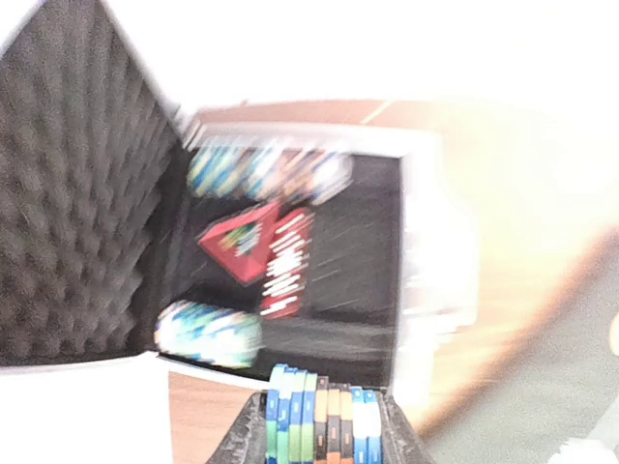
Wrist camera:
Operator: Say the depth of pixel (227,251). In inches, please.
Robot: 10.4
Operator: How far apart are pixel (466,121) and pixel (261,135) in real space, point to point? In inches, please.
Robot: 8.0
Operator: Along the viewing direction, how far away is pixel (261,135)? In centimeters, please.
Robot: 26.4
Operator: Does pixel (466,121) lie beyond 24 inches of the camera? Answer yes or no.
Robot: no
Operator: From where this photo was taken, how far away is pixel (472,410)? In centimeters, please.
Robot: 22.3
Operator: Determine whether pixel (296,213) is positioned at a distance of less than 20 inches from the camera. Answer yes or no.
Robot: yes
